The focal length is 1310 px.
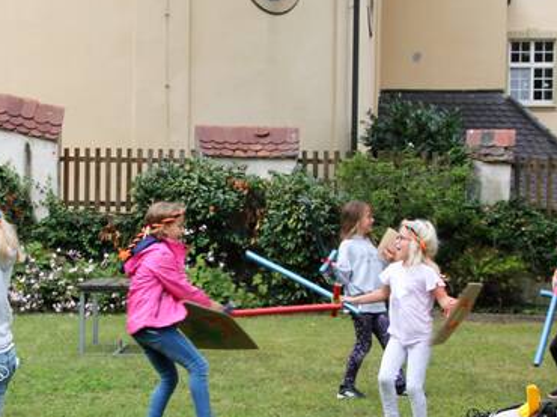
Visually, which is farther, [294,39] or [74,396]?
[294,39]

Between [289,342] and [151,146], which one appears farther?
[151,146]

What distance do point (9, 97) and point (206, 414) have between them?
10771 mm

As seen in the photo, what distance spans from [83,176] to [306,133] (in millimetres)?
4293

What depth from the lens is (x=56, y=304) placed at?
1718 cm

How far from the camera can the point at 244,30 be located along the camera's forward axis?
822 inches

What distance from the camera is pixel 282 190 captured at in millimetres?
17759

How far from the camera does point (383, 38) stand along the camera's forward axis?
90.2 ft

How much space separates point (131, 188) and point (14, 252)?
40.3ft

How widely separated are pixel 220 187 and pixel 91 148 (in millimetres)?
2855

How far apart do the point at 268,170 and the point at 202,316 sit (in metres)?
9.90

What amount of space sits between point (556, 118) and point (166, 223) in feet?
122

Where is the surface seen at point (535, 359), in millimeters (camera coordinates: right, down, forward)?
(2543, 1494, 13046)

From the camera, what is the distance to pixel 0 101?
18219 millimetres

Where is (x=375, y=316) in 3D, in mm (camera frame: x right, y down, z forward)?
(815, 911, 11015)

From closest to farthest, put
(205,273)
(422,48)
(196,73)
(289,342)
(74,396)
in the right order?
(74,396)
(289,342)
(205,273)
(196,73)
(422,48)

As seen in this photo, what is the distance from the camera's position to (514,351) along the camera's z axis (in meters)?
14.2

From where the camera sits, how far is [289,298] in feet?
58.3

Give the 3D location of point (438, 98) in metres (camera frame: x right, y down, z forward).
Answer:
(3.32, -2.28, 27.36)

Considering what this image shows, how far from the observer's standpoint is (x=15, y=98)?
18367 millimetres

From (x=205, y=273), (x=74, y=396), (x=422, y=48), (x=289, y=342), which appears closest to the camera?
(x=74, y=396)

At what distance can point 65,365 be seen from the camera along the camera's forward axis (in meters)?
12.3

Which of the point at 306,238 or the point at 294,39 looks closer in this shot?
the point at 306,238
